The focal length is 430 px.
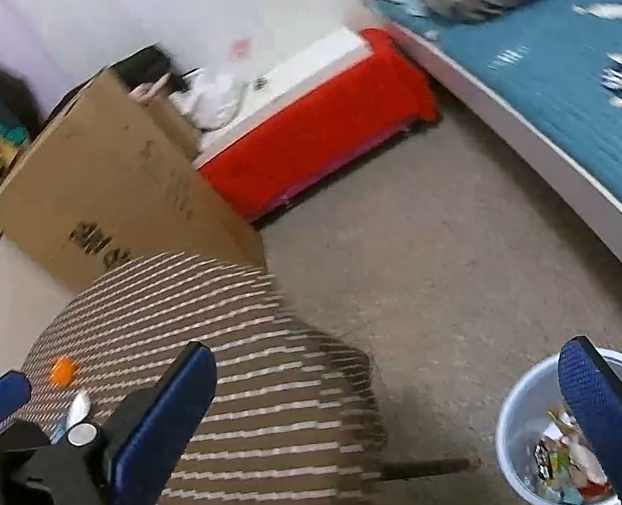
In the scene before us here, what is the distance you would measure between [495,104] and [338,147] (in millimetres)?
707

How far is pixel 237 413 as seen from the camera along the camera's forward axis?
23.3 centimetres

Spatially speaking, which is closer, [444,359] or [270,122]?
[444,359]

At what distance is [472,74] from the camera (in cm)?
81.3

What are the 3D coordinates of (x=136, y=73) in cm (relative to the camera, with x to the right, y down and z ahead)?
(-60.7, -57.3, 125.6)

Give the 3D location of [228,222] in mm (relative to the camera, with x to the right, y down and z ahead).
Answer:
(-269, -93, 1364)

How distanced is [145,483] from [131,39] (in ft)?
5.440

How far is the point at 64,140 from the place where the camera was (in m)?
0.860

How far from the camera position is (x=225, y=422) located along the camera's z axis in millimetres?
233

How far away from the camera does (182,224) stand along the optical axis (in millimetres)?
1100

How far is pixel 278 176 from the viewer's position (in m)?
1.433

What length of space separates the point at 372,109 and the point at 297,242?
50.9 cm

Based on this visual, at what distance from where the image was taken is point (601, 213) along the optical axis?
0.530m

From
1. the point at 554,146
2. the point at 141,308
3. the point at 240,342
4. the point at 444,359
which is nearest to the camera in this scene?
the point at 240,342

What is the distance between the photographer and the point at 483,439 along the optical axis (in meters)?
0.769

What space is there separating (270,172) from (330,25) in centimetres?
61.5

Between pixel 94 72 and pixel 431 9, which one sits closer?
pixel 431 9

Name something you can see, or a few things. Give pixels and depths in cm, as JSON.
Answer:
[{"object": "pale blue bin", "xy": [525, 420], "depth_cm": 60.1}]
